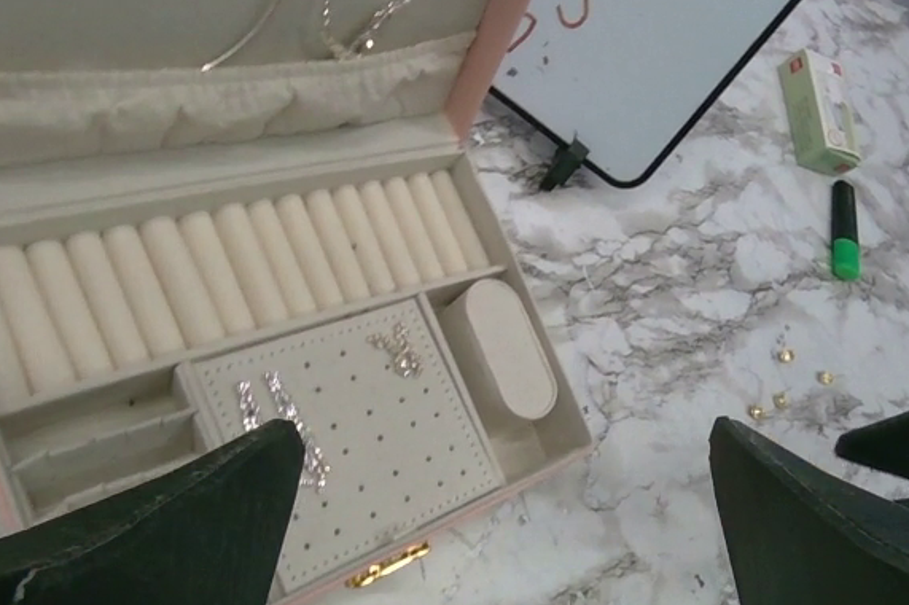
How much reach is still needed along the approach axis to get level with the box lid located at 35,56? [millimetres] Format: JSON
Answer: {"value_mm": 130}
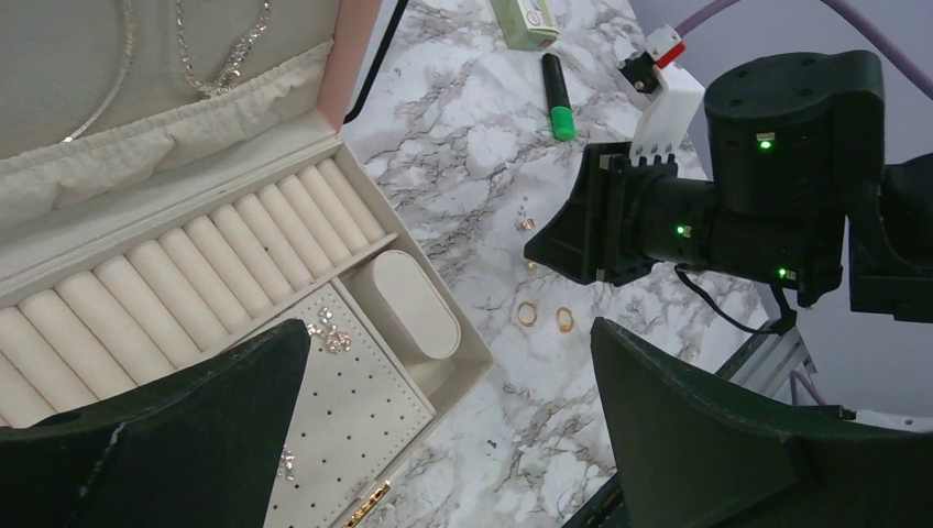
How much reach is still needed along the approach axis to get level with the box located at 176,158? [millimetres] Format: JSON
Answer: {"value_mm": 92}
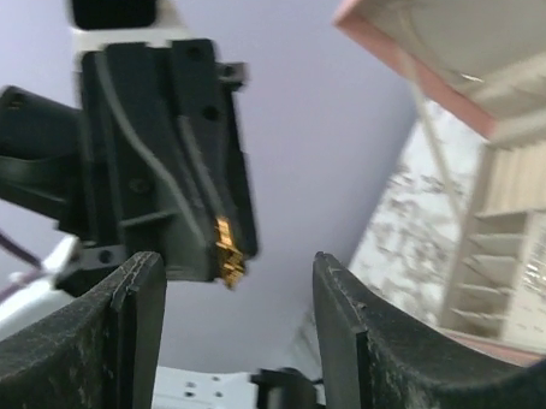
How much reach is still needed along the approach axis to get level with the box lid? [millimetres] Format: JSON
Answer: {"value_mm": 215}
